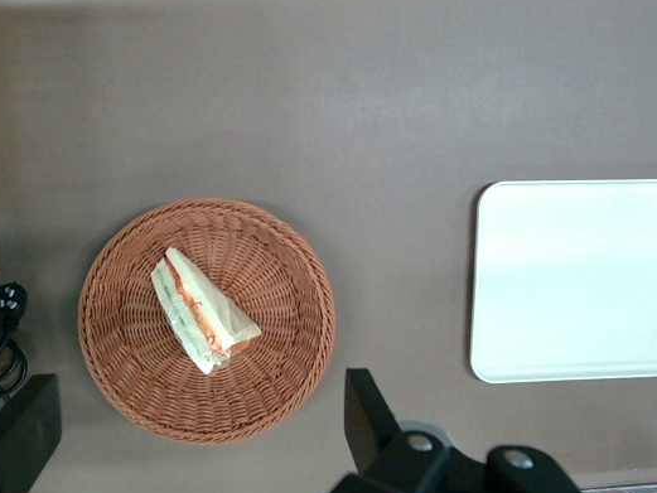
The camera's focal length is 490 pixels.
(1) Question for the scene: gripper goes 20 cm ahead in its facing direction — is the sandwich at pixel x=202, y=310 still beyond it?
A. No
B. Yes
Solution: B
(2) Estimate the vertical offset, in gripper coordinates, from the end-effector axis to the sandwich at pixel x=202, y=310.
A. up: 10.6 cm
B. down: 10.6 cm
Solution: B
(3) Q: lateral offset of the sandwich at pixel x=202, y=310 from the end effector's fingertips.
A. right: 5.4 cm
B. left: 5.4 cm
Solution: B
